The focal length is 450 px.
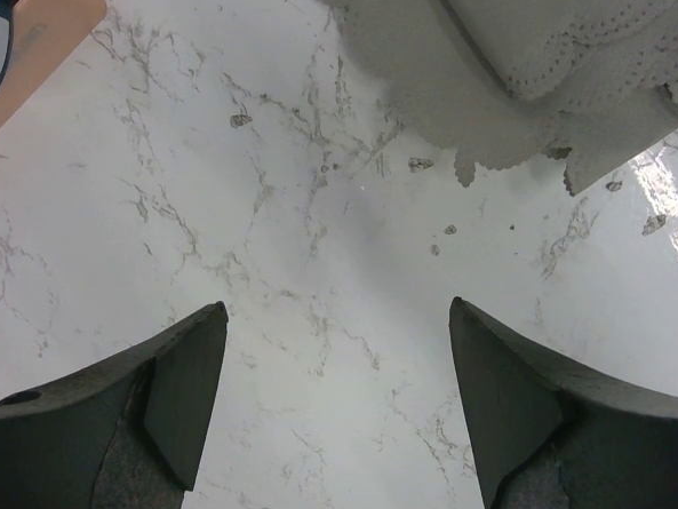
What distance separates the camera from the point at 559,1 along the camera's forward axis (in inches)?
6.34

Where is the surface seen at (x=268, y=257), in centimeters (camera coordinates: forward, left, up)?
(22.8, 3.6, -0.2)

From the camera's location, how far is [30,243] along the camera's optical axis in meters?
0.25

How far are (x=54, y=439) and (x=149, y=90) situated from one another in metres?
0.19

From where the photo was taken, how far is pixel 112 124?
0.22 meters

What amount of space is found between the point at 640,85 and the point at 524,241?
7.4 centimetres

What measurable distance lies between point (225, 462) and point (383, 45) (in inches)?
9.95

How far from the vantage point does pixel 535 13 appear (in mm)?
163

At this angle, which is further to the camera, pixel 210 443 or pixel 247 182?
pixel 210 443

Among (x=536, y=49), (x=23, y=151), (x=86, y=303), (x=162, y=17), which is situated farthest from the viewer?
(x=86, y=303)

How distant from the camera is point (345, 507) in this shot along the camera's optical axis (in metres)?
0.27

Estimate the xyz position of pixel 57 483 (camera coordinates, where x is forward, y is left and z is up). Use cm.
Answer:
(6.3, 4.0, -3.3)

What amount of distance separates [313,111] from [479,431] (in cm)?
14.7

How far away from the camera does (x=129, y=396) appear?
8.2cm

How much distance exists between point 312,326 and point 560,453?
17.1cm

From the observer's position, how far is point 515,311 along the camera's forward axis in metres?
0.21

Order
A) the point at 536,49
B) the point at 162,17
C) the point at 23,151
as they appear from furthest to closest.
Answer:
the point at 23,151, the point at 162,17, the point at 536,49

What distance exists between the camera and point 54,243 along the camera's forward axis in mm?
247

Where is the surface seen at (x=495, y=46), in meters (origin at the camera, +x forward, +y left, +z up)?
(0.166, -0.059, 0.078)

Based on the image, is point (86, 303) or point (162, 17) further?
point (86, 303)

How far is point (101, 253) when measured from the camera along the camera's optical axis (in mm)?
244

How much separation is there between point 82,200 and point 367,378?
0.585ft
